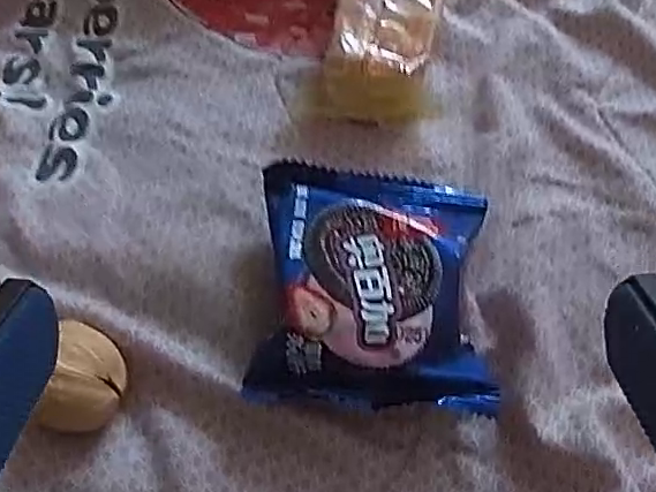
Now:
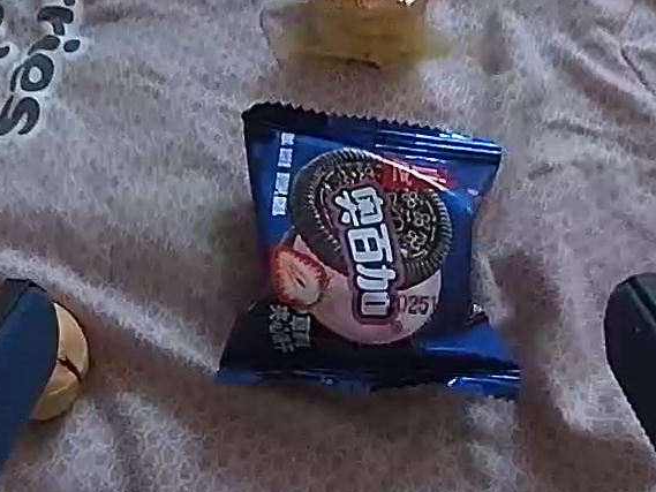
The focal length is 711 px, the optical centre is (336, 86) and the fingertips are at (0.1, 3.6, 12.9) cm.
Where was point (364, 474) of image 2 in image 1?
[365, 480]
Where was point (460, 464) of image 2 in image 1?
[448, 473]
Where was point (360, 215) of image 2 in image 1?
[364, 258]
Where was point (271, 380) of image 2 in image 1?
[286, 399]
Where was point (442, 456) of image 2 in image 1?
[432, 466]
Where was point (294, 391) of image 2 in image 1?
[306, 408]
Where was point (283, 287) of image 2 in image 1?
[297, 319]
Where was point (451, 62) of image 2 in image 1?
[445, 122]
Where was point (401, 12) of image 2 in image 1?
[402, 78]
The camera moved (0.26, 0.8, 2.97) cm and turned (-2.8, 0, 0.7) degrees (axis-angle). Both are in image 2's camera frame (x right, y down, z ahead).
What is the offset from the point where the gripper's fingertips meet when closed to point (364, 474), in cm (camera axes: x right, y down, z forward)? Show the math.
Match in image 1: (365, 480)
Lens distortion: too large to triangulate
Estimated depth ≈ 15.5 cm
Right of the camera ≈ 0.7 cm
Down from the camera ≈ 9.5 cm
From the fingertips = (right, down, depth) - fingertips = (0.7, 9.5, 15.5) - (0.1, 3.6, 12.9) = (0.6, 5.9, 2.6) cm
Between the fingers? no
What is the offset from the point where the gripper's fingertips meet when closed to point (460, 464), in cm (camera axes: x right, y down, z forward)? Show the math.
Match in image 1: (448, 473)
Lens distortion: too large to triangulate
Estimated depth ≈ 15.5 cm
Right of the camera ≈ 3.0 cm
Down from the camera ≈ 9.3 cm
From the fingertips = (right, down, depth) - fingertips = (3.0, 9.3, 15.5) - (0.1, 3.6, 12.9) = (2.9, 5.7, 2.6) cm
Between the fingers? no
